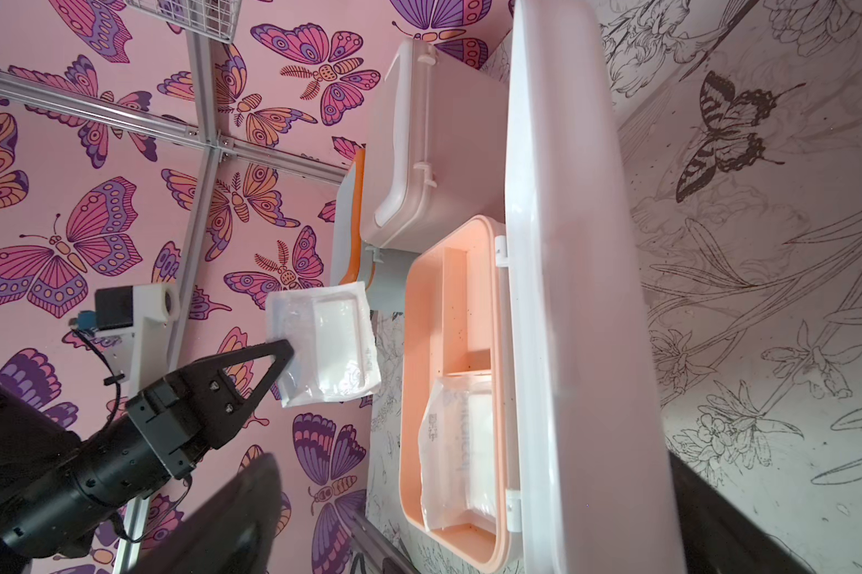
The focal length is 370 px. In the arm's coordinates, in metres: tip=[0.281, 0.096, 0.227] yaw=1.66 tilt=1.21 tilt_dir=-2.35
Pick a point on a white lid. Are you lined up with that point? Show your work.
White lid: at (399, 170)
Spot straight below the gripper: (823, 440)
Error right in the image ≈ -0.238 m
Error up in the image ≈ 0.232 m
Image right, in the arm's axes = (cos(yaw), sin(yaw)) = (cos(1.66), sin(1.66)) = (-0.089, 0.996)
Image up, in the arm's axes = (-sin(yaw), cos(yaw)) = (-0.996, -0.089)
Move = error right * image right + error up * image up = -0.238 * (-0.089, 0.996) + 0.232 * (-0.996, -0.089) = (-0.210, -0.258) m
Target = tip + move = (0.281, 0.096) + (-0.210, -0.258) = (0.071, -0.162) m
Distance to move = sqrt((-0.210)^2 + (-0.258)^2) = 0.333 m
Lined up (within 0.02 m)? 0.333 >= 0.02, so no
